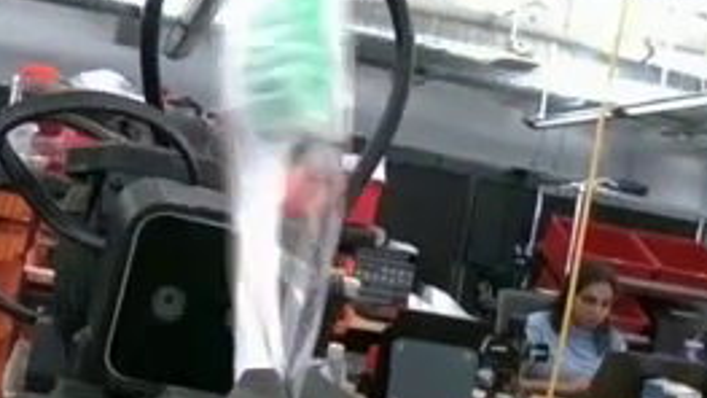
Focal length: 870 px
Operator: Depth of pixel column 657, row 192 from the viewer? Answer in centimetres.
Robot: around 552.6 cm
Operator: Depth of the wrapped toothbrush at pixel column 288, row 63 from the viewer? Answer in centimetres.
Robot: around 11.6 cm
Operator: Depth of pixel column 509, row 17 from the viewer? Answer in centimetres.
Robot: around 509.0 cm
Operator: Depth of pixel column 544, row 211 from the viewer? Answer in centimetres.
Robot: around 522.4 cm
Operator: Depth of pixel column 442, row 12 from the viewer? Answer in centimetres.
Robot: around 497.5 cm
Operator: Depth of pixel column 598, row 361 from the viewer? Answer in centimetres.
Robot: around 300.8 cm
